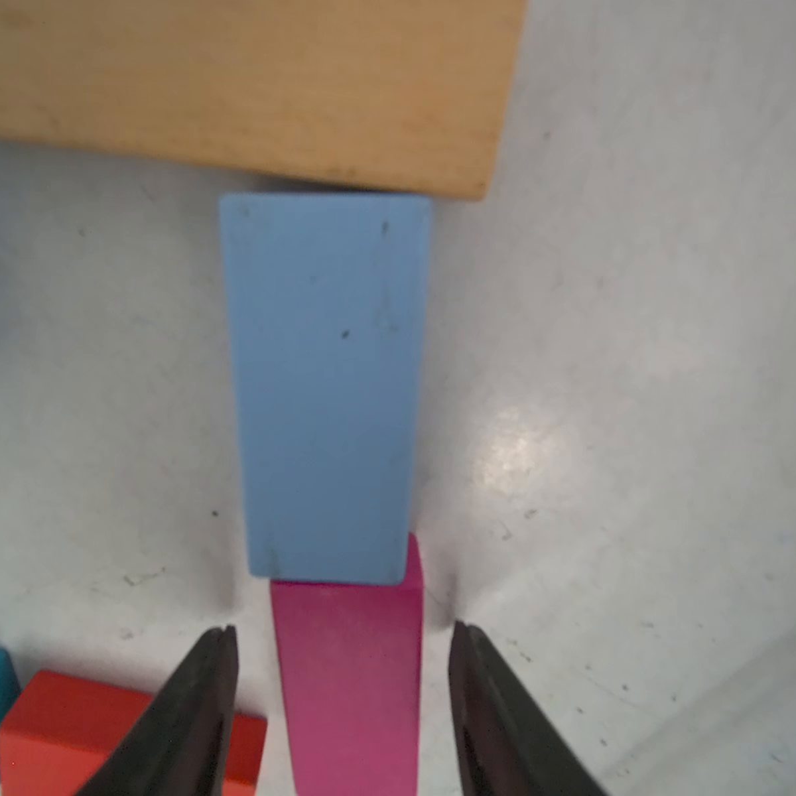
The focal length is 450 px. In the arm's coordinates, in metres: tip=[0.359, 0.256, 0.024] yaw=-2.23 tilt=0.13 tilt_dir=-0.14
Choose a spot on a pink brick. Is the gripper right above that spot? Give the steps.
Pink brick: pixel (349, 690)
Spot straight below the gripper: (350, 652)
Offset right in the image ≈ 0.000 m
Offset up in the image ≈ 0.001 m
Image right, in the arm's axes = (cos(yaw), sin(yaw)) = (cos(-2.23), sin(-2.23)) = (-0.612, -0.790)
Image up, in the arm's axes = (-sin(yaw), cos(yaw)) = (0.790, -0.612)
Move = offset right × image right + offset up × image up = 0.000 × (-0.612, -0.790) + 0.001 × (0.790, -0.612) = (0.001, -0.001) m
Target = tip + move = (0.359, 0.256) + (0.001, -0.001) = (0.360, 0.255) m
Distance to move = √(0.001² + (-0.001)²) = 0.001 m
Lined up (within 0.02 m)? 0.001 < 0.02, so yes
